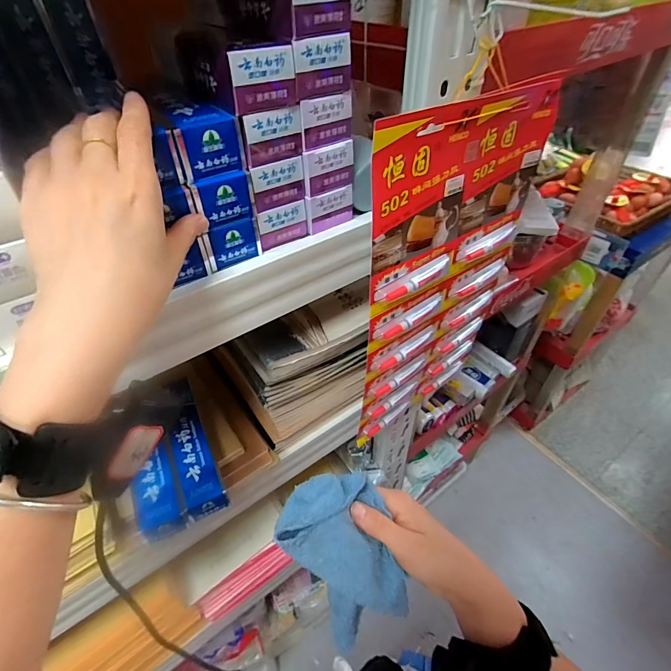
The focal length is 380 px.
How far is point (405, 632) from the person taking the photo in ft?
1.752

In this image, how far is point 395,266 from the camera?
1.213 ft

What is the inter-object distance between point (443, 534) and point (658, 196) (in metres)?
1.699

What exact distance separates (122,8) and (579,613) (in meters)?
2.035

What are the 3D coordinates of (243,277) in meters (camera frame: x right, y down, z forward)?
(-0.076, -0.048, 0.318)

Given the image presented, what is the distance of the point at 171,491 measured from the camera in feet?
1.365

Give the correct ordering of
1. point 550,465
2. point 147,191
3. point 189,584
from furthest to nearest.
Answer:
point 550,465 > point 189,584 > point 147,191

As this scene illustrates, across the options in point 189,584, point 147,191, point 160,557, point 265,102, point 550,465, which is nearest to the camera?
point 147,191

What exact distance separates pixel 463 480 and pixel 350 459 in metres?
0.999

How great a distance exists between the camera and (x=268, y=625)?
3.268 ft

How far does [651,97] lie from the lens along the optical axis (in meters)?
0.756

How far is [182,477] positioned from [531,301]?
86.6 centimetres

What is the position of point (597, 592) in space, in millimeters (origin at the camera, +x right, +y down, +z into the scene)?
(951, 935, 1395)

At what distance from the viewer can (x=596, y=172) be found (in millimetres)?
870

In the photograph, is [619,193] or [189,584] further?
[619,193]

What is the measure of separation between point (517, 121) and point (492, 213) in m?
0.089

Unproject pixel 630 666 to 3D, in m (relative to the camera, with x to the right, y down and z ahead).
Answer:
(0.950, 1.066, 1.237)

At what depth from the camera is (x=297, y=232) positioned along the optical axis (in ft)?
1.130

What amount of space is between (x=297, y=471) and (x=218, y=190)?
0.394 m

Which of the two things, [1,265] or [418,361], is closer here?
[1,265]

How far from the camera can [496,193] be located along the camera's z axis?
1.365ft

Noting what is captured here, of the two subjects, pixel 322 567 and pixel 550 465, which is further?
pixel 550 465

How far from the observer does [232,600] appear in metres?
0.713
